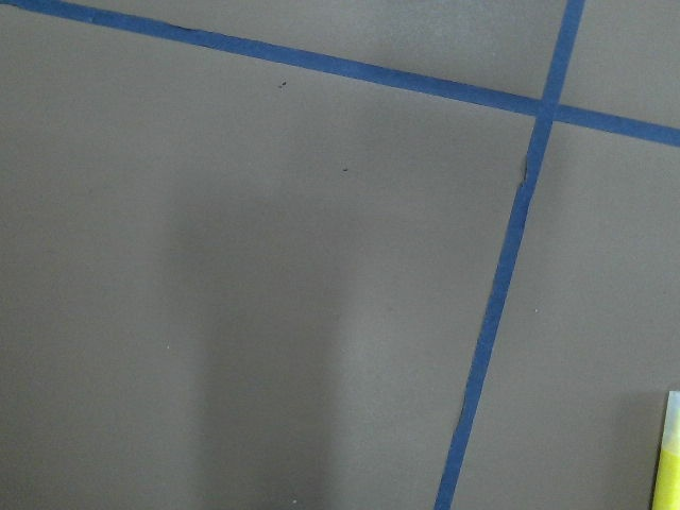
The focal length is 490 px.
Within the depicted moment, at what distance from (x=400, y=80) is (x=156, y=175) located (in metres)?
0.164

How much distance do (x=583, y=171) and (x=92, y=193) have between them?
12.10 inches

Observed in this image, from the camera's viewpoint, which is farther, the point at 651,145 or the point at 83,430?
the point at 83,430

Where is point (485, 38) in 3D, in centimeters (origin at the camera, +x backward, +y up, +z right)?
(-29.2, 12.8, 8.6)

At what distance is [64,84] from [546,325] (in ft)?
1.118

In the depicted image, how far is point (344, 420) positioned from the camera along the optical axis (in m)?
0.318

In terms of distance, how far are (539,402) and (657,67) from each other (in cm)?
21.2

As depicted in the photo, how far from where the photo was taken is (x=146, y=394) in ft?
1.072

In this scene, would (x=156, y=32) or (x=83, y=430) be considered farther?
(x=83, y=430)

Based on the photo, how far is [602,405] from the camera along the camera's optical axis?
11.96 inches

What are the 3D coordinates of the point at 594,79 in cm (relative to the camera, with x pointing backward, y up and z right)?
(-28.9, 10.3, 14.9)

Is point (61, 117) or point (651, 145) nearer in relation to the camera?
point (651, 145)

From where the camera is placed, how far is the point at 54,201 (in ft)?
1.053

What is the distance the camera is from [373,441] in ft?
1.042

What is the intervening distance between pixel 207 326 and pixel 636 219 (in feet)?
0.898

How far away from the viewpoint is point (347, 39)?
0.980ft

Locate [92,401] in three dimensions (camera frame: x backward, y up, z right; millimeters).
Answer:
(-330, -99, -167)

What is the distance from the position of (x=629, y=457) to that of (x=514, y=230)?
0.524 ft

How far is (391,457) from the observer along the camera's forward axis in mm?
317

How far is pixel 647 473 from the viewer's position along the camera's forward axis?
0.305 metres

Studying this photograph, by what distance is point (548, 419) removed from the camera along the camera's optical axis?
307mm
